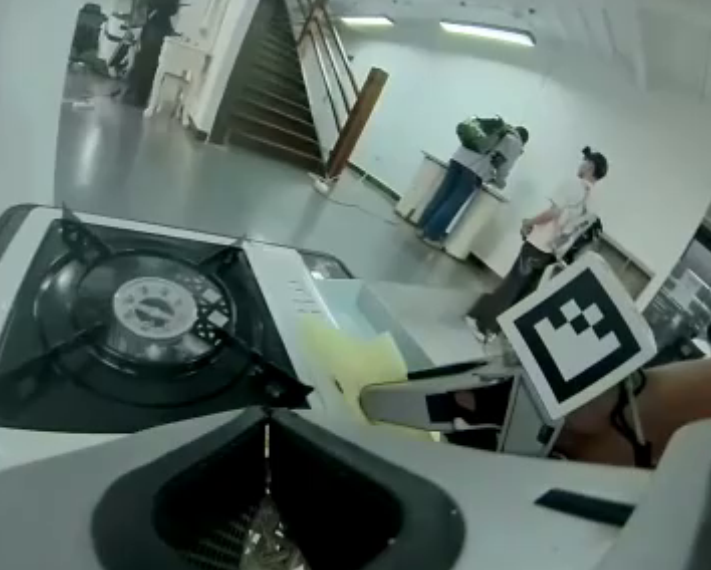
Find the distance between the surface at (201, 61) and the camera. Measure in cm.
The surface at (201, 61) sits about 207.0 centimetres away.

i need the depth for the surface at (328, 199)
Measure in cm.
Roughly 278.4 centimetres.

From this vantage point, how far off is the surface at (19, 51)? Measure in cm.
24.2 centimetres.

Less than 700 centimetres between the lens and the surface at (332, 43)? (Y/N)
Y

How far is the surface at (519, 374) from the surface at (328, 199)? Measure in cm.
Approximately 276.2 centimetres.

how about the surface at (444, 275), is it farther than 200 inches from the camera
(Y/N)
N

